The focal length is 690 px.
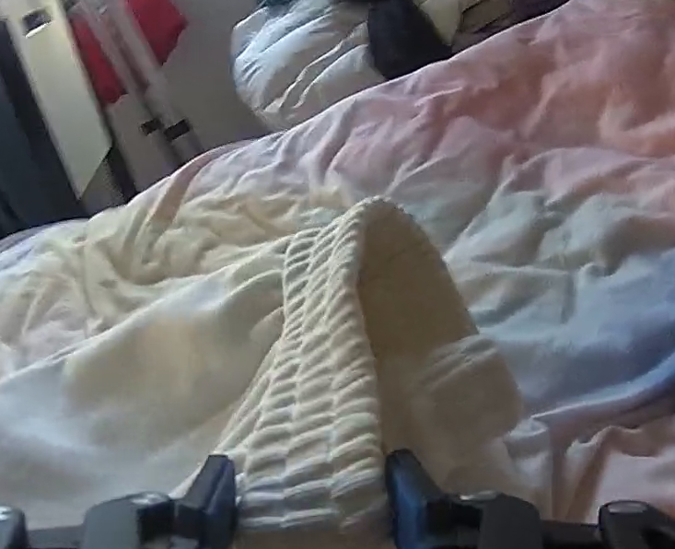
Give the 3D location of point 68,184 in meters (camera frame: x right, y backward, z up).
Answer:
(-0.413, -1.000, 0.142)

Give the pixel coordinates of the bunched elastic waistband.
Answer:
[332,379]

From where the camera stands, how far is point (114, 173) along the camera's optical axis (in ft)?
4.256

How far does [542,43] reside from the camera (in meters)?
0.541

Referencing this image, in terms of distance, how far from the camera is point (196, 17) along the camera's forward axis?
5.140 ft

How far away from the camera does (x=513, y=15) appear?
3.417ft

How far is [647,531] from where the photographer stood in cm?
8.0

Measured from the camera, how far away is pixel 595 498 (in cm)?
22.8

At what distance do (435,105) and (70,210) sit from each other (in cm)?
68.9

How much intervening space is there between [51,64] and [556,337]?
0.993 metres

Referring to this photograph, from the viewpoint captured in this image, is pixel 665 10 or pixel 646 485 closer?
pixel 646 485

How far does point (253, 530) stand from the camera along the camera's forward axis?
11.8 cm

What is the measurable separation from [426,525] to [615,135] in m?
0.417

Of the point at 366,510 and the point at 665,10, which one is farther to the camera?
the point at 665,10

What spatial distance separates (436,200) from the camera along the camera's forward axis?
45.7cm

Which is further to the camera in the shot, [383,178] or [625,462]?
[383,178]

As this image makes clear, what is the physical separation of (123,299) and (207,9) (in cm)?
124.2

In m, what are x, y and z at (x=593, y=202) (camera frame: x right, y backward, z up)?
(0.157, -0.401, 0.045)
